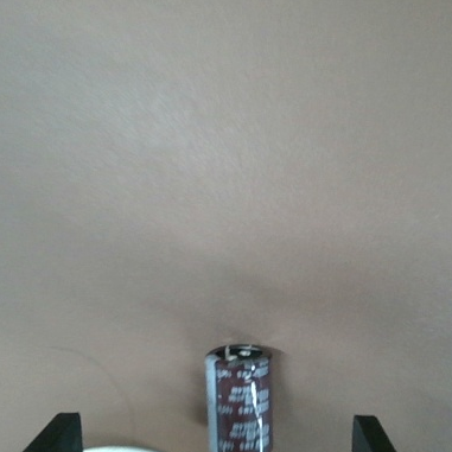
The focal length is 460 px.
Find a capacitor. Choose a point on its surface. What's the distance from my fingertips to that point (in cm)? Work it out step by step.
Where the fingertips would meet: pixel (216, 439), depth ≈ 16.4 cm
Capacitor: pixel (239, 407), depth ≈ 19.8 cm
Ahead = object depth - fingertip depth = 19.8 - 16.4 = 3.4 cm
Right of the fingertips ≈ 0.7 cm
Down from the fingertips ≈ -0.1 cm
Straight-line distance = √(ahead² + right² + down²) = √(3.4² + 0.7² + (-0.1)²) = 3.5 cm
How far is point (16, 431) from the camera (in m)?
0.243
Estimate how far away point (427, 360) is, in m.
0.212
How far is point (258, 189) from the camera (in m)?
0.211
